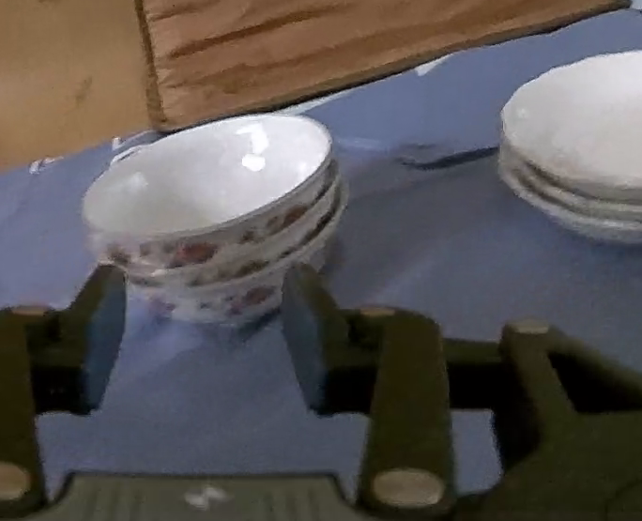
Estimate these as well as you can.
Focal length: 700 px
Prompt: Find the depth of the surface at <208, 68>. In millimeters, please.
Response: 470 millimeters.

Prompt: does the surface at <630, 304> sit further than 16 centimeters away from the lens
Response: Yep.

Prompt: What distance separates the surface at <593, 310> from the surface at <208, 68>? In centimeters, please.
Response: 35.0 centimeters.

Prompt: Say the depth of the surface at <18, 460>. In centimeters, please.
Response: 6.2 centimeters.

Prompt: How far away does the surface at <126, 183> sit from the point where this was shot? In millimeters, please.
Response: 236 millimeters.

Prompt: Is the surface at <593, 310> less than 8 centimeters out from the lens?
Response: Nope.

